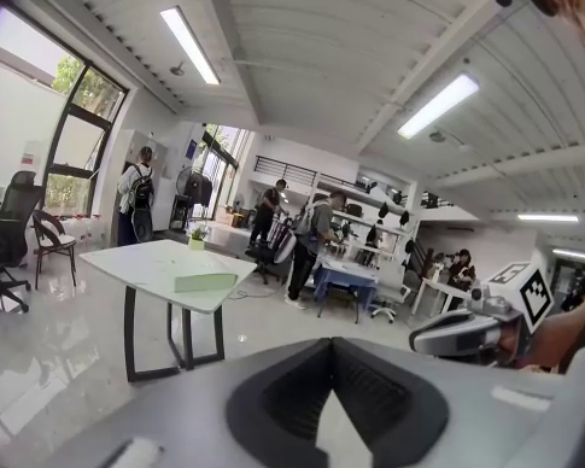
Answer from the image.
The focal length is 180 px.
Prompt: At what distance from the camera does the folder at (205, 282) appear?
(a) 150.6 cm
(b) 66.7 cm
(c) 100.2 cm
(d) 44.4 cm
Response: b

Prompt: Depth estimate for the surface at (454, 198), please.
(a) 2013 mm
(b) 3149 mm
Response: b

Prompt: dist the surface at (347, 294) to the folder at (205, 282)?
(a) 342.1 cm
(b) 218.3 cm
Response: b

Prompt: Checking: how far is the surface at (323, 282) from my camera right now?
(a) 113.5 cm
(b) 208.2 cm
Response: b

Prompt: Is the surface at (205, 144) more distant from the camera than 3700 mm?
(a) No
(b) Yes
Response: b

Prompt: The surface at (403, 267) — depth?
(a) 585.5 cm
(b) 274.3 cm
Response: b

